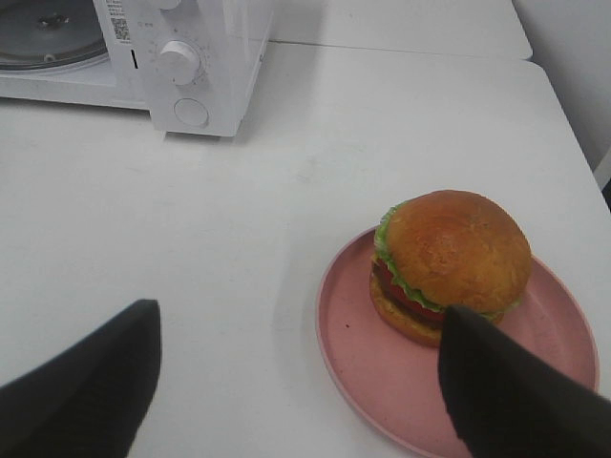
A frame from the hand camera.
What depth does the camera see the pink plate @ [420, 383] at (inches)? Roughly is fine. Format: JSON
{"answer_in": 14}
What depth would a depth sensor at the camera report for the spot at [74, 284] (inches)? Roughly is fine. Format: JSON
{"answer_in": 16}
Give me the depth of the spot at [328, 356]. (Unit: inches) Roughly is fine. Format: JSON
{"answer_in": 14}
In this picture, how far from the camera is the spot at [433, 254] (inches)? Roughly is fine. Format: JSON
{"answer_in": 13}
The spot at [521, 52] — depth (inches)? Roughly is fine. Format: JSON
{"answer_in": 27}
Please determine how far apart the spot at [521, 52] and the pink plate @ [420, 383] are. (Unit: inches) Roughly is fine. Format: JSON
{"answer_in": 21}
